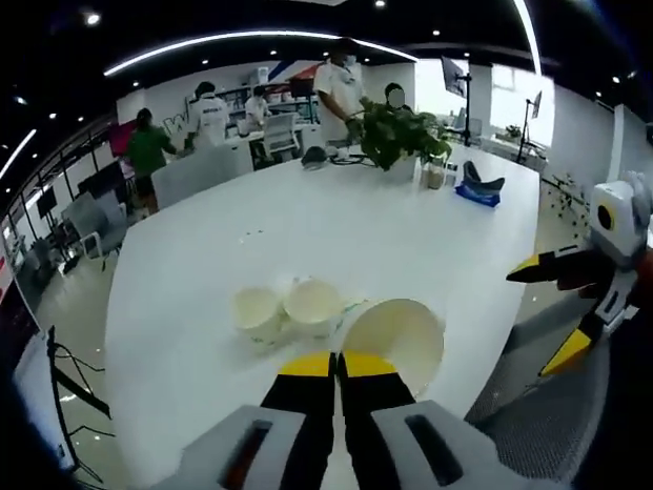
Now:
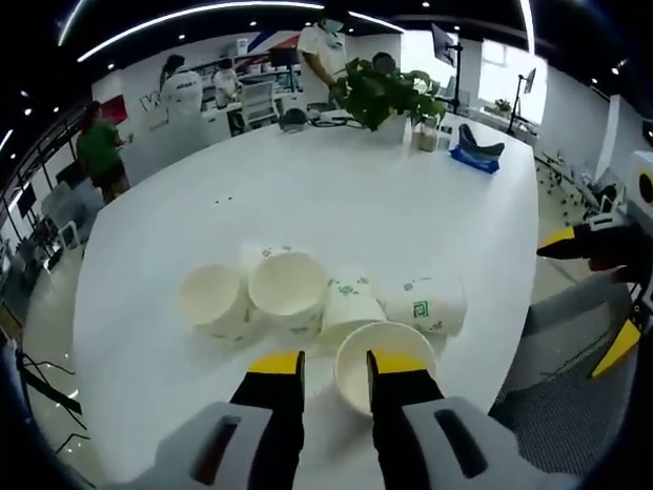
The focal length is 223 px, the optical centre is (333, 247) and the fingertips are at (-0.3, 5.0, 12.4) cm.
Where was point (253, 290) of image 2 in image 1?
[288, 306]
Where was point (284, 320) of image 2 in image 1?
[311, 327]
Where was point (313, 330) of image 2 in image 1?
[330, 338]
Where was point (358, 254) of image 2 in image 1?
[369, 283]
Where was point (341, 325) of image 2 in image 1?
[352, 334]
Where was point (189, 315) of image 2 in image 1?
[237, 322]
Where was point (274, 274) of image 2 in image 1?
[305, 296]
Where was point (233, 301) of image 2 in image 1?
[272, 314]
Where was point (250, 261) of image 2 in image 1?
[284, 285]
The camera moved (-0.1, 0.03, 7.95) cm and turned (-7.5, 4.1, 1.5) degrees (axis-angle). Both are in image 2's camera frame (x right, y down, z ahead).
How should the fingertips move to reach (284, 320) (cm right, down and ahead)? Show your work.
Match in image 1: (311, 327)
Lens distortion: small
With the camera's turn undone = (311, 327) rotated by (7.5, -4.1, -1.5) degrees = (298, 297)
Disparity in y = 297 - 320 = -23 px
Pixels from centre = 297 - 247 = 50 px
Depth = (focal length * move down - pixels from centre * move ahead) / disparity = (223 * 0.03 - 50 * 7.95) / (-23) = (6.69 - 397.5) / (-23) = -390.81 / (-23) = 17.0 cm
Right of the camera ≈ -4.0 cm
Down from the camera ≈ 5.9 cm
Offset = (right, down, depth) - fingertips = (-4.0, 5.9, 17.0) - (-0.3, 5.0, 12.4) = (-3.7, 0.9, 4.6) cm
Would closing now pinch that exact spot? no
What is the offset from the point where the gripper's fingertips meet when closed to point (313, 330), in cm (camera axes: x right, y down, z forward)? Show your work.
Match in image 1: (330, 338)
Lens distortion: too large to triangulate
Depth ≈ 22.2 cm
Right of the camera ≈ -2.1 cm
Down from the camera ≈ 8.7 cm
Offset = (right, down, depth) - fingertips = (-2.1, 8.7, 22.2) - (-0.3, 5.0, 12.4) = (-1.8, 3.7, 9.8) cm
Would closing now pinch that exact spot? no
